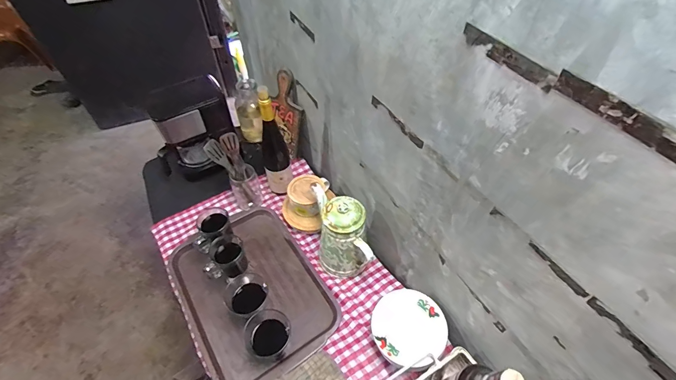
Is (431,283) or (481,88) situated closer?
(481,88)

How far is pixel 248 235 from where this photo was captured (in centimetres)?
92.3

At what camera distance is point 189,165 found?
102.4 cm

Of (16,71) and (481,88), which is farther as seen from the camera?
(16,71)

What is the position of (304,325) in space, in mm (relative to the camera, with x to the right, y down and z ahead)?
(-77, 312, 782)

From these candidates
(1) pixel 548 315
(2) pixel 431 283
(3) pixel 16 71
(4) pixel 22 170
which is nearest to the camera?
(1) pixel 548 315

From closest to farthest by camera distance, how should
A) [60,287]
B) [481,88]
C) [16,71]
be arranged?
[481,88]
[60,287]
[16,71]

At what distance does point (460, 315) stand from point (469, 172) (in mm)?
344

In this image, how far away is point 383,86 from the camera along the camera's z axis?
595mm

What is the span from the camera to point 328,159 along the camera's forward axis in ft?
3.233

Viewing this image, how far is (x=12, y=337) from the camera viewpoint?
4.175ft

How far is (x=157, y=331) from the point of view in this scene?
138.0 cm

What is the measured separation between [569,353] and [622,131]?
0.325 meters

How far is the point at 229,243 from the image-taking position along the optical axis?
0.784 metres

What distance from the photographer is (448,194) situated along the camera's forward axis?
1.841 ft

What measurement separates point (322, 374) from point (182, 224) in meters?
0.551

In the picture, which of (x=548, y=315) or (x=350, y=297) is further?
(x=350, y=297)

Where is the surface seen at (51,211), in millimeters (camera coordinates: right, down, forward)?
(-1361, 103, 1618)

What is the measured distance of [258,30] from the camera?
1062 millimetres

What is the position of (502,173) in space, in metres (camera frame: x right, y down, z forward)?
(0.212, -0.022, 0.439)

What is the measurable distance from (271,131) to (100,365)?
116.0 centimetres

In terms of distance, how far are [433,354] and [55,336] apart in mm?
1446

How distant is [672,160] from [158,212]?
1093 millimetres
